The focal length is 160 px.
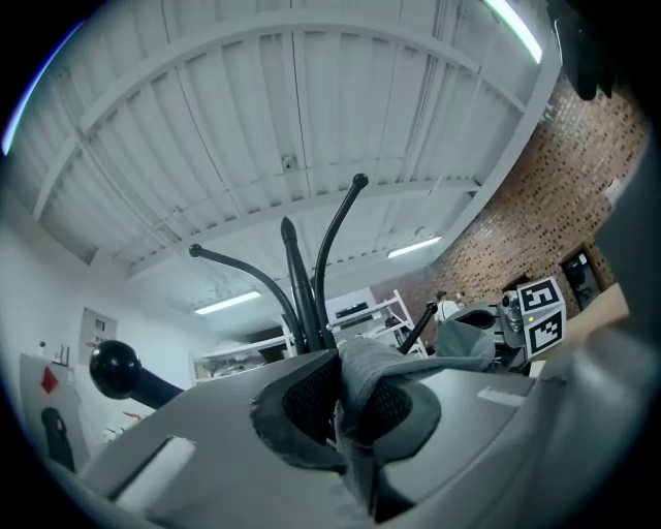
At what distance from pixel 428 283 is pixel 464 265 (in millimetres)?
1375

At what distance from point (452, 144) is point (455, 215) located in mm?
1706

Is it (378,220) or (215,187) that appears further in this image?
(378,220)

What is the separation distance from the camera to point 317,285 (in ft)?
0.689

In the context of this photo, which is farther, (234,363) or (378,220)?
(234,363)

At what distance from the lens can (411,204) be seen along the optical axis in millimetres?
2083

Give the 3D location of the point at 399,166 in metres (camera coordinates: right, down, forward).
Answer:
(0.714, -1.117, 1.478)

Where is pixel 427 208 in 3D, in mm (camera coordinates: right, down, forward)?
(1525, -983, 2264)

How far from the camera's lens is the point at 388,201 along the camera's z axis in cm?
193.0

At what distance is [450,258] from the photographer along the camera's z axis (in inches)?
117.49

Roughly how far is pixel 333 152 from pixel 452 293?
3.786 metres

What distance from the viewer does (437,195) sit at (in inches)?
81.25

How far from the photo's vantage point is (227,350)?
2084 millimetres

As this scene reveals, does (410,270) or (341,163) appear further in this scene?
(410,270)

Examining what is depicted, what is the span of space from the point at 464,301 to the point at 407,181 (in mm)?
2911

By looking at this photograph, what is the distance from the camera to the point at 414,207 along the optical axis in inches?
85.32

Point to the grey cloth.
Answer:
[377,367]

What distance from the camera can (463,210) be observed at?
239.4 centimetres
